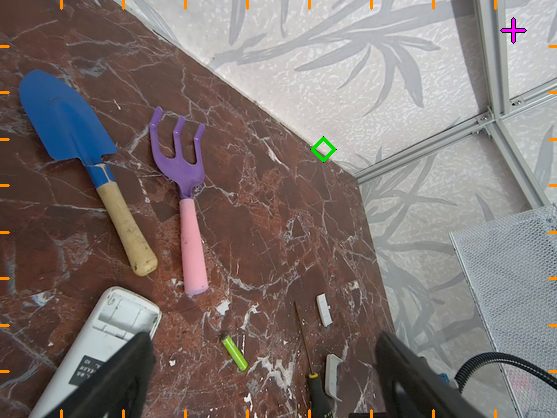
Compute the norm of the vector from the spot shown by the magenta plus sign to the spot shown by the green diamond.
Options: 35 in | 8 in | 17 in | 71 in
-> 17 in
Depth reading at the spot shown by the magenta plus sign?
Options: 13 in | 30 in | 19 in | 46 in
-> 19 in
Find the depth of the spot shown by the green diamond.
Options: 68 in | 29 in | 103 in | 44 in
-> 29 in
